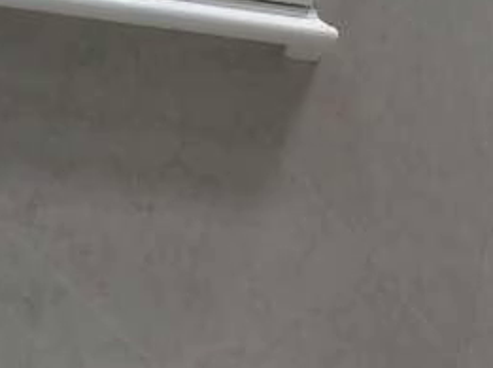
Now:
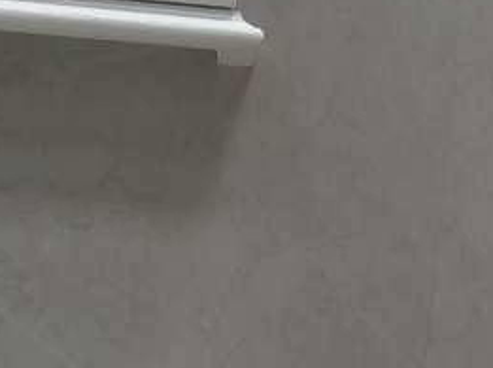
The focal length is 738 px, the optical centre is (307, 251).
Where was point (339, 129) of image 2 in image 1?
[397, 125]
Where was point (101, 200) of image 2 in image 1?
[165, 183]
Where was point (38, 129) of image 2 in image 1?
[109, 111]
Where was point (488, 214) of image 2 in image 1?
out of view
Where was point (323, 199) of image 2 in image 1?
[378, 192]
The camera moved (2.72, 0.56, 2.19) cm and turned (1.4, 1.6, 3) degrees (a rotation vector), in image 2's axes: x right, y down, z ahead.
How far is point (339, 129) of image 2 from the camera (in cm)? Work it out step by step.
Same point in image 1: (397, 125)
Lens distortion: small
Corrected for the turn = (397, 125) rotated by (-1.4, -1.6, -3) degrees = (370, 140)
Shift in x = 370 - 339 = 31 px
Pixels from centre = 370 - 307 = 63 px
Depth = (focal length × move right - pixels from centre × move ahead) / shift = (738 × 2.72 - 63 × 2.19) / 31 = (2007.36 - 137.97) / 31 = 1869.39 / 31 = 60.3 cm
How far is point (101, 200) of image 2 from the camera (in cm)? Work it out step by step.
Same point in image 1: (165, 183)
Lens distortion: small
Corrected for the turn = (165, 183) rotated by (-1.4, -1.6, -3) degrees = (141, 209)
Shift in x = 141 - 101 = 40 px
Pixels from centre = 141 - 307 = -166 px
Depth = (focal length × move right - pixels from centre × move ahead) / shift = (738 × 2.72 - (-166) × 2.19) / 40 = (2007.36 - (-363.54)) / 40 = 2370.9 / 40 = 59.3 cm
